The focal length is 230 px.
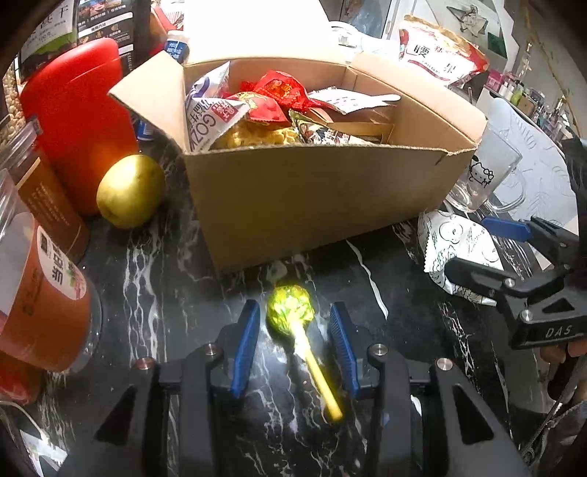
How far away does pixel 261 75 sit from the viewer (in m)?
0.228

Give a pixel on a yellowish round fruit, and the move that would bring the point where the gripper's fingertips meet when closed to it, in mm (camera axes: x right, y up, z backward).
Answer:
(130,191), offset (-107, 72, 13)

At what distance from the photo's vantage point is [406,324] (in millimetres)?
133

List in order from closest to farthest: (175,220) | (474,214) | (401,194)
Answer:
(401,194) → (175,220) → (474,214)

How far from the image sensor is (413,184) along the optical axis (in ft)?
0.430

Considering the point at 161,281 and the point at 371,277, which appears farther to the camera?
the point at 371,277

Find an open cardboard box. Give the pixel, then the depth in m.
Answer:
(312, 198), 0.107 m

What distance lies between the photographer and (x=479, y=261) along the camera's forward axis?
0.407 ft

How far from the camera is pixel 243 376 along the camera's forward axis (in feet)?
0.229

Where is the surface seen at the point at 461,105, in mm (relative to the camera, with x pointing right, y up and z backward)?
(171, 145, -144)

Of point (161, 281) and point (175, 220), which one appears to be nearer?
point (161, 281)

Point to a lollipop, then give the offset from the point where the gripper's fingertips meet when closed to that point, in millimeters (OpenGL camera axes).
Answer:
[292,306], offset (0, 6, 24)

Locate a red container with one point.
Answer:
[73, 117]

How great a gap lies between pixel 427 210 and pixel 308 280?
0.475ft

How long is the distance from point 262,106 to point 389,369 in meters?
0.200

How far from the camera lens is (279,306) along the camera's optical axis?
0.108 m

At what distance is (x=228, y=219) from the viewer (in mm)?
99

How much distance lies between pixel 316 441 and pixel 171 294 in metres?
0.123

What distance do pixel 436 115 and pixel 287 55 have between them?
0.660 ft

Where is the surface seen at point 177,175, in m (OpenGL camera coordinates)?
(-0.112, 0.070, -0.189)

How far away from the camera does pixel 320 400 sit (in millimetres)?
102
